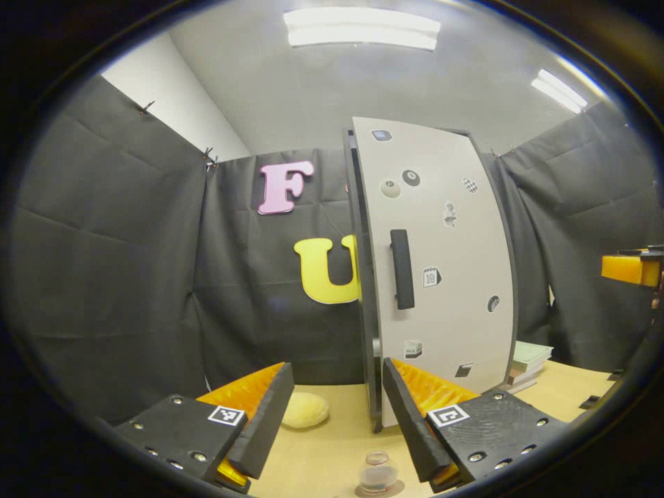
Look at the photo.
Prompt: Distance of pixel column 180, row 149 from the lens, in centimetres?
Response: 87.4

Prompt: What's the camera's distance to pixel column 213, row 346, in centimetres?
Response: 86.5

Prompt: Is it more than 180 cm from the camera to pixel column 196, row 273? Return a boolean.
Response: false

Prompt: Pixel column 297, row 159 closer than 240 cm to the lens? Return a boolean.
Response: true

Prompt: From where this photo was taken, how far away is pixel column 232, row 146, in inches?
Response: 84.7

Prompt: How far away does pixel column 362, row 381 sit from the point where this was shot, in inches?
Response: 34.1

